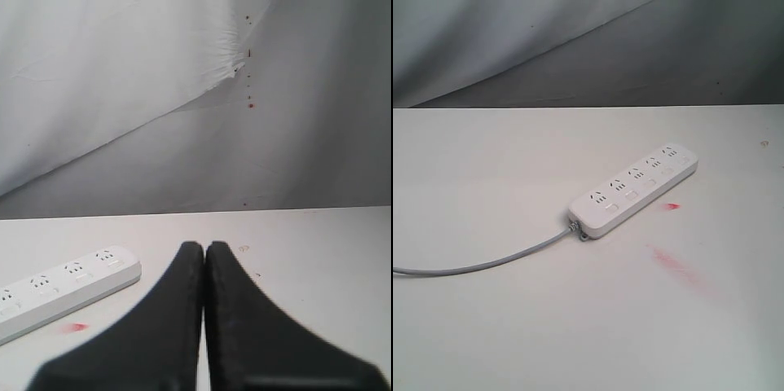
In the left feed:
Question: Along the tool's pointing axis, how far past the tip is the power strip at (29, 303)? Use inches.
Answer: 10.7 in or so.

Question: how far left right up down to get on the power strip at (29, 303)
Use inches.
Answer: Move the gripper 7.3 in to the left and 8.3 in down.

